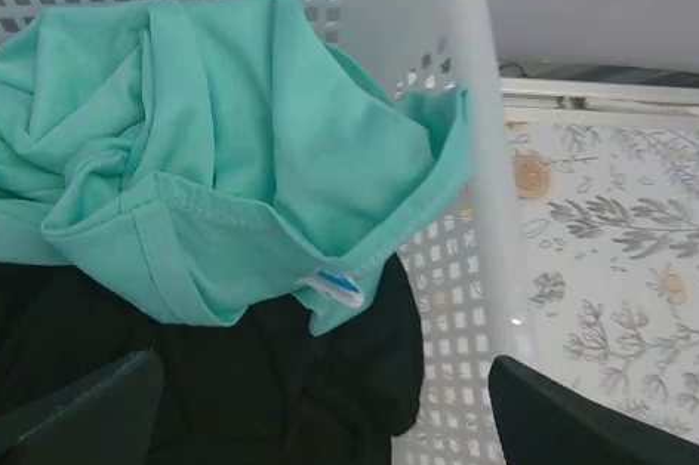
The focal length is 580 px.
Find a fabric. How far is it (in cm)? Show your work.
Location: (194, 151)
Edge pixels: (156, 319), (176, 0)
Span in the image = sqrt((176 - 156)^2 + (319 - 0)^2) = 320 px
True span: about 13.2 cm
Depth = focal length * true span / span in the image = 580 * 13.2 / 320 = 23.9 cm
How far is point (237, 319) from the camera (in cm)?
26.2
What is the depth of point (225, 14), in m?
0.24
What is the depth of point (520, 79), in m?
0.35
